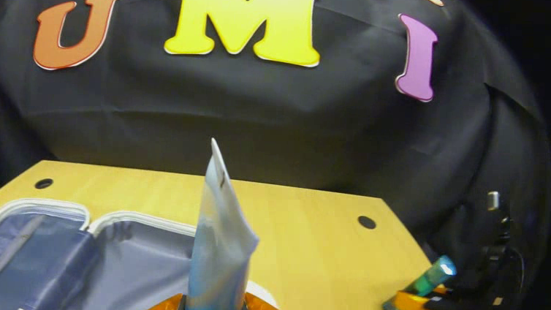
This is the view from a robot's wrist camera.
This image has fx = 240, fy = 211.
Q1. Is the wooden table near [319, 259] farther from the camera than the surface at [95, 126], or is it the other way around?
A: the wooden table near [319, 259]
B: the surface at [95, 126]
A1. B

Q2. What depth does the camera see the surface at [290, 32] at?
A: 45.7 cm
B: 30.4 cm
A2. A

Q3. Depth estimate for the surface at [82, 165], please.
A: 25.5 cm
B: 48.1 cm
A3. B

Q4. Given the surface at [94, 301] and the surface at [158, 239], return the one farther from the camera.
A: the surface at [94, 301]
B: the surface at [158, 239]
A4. B

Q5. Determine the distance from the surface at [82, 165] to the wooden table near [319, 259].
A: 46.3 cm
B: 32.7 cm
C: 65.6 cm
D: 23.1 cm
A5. C

